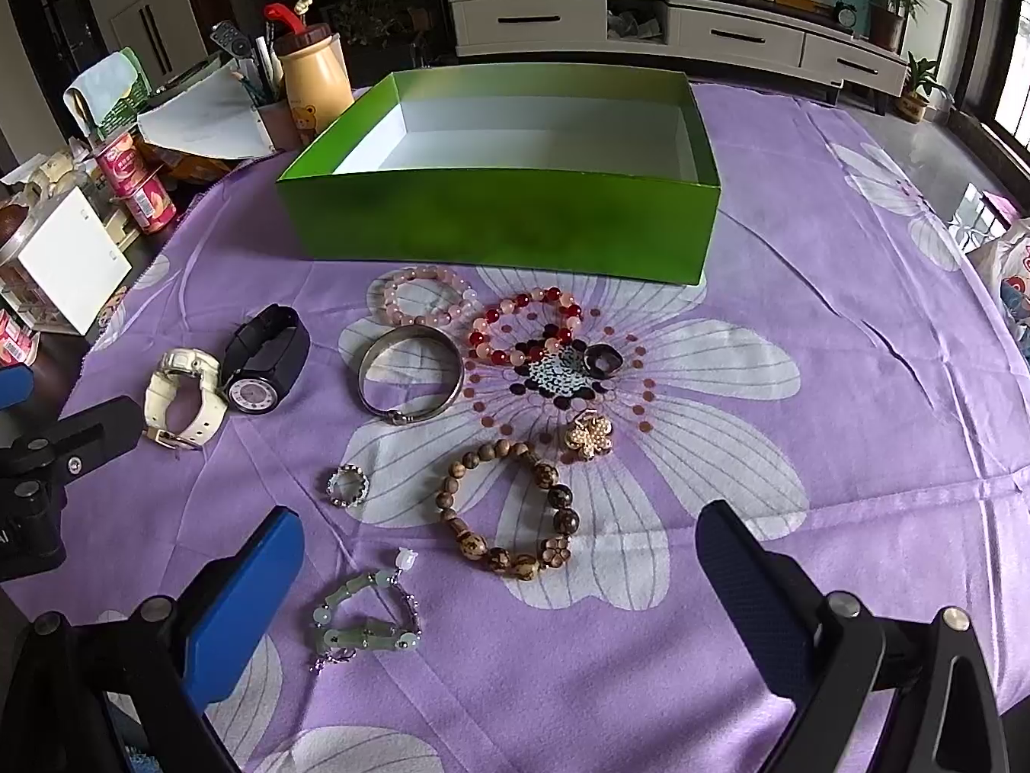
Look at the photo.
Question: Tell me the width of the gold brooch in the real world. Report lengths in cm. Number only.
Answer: 2.2

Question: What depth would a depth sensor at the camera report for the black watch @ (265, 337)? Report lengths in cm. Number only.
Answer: 28.2

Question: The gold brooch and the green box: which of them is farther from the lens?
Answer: green box

